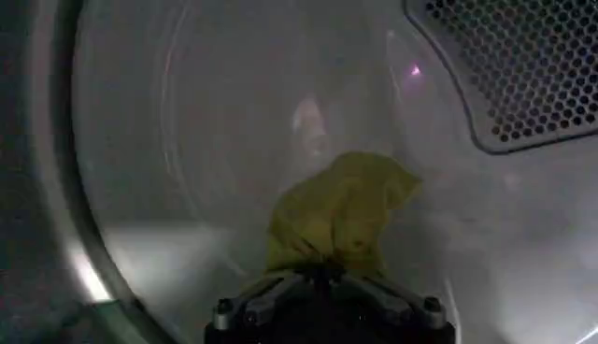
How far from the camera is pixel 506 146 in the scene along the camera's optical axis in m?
0.278

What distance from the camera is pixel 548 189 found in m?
0.272

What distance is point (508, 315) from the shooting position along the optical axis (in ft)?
0.917

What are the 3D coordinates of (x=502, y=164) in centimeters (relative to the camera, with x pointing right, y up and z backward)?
(18.5, 1.1, -28.0)

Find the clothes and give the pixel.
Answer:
(341,215)

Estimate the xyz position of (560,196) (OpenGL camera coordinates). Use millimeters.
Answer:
(230, -18, -270)

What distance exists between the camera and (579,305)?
0.876 ft

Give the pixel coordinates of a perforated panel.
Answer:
(523,65)

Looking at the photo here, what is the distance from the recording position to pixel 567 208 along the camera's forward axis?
0.883 feet

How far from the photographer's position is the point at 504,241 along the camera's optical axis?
0.926ft

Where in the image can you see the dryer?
(216, 121)

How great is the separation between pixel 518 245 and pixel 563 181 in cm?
6.8

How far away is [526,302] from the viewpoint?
27.7 cm

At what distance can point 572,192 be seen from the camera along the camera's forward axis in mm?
268
